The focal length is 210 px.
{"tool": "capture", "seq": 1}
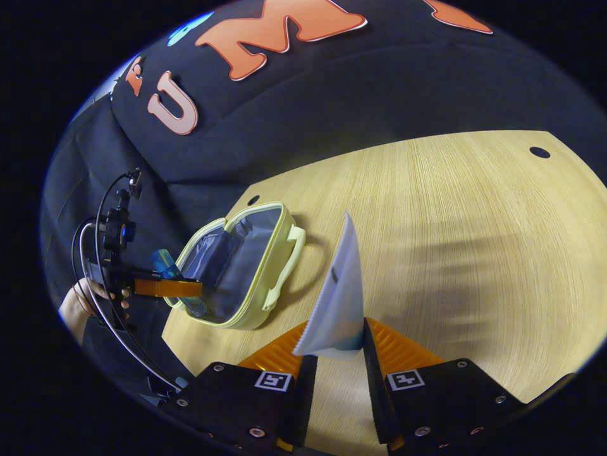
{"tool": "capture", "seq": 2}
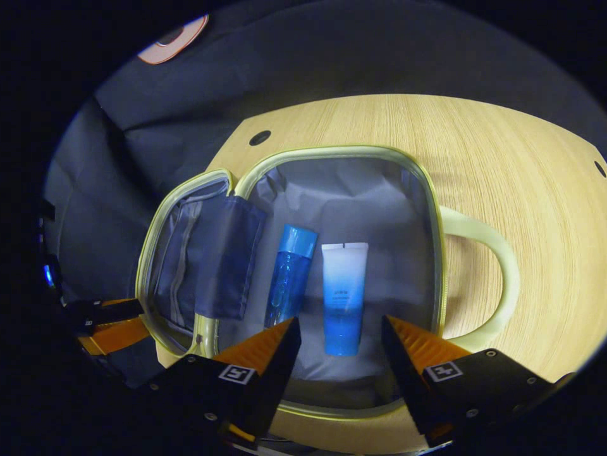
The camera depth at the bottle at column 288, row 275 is 210 millimeters.
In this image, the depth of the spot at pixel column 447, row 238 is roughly 180 millimeters.
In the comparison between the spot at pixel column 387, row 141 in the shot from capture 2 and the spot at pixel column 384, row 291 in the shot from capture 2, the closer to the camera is the spot at pixel column 384, row 291 in the shot from capture 2.
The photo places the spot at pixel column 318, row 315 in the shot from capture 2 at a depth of 196 millimeters.
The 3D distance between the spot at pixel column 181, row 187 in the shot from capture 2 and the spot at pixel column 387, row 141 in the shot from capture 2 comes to 362 millimeters.
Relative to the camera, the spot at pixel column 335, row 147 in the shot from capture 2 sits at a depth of 198 millimeters.
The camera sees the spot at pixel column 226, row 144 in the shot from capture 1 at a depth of 593 millimeters.
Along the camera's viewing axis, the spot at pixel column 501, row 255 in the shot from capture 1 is 160 millimeters out.
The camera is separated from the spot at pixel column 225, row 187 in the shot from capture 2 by 296 millimeters.
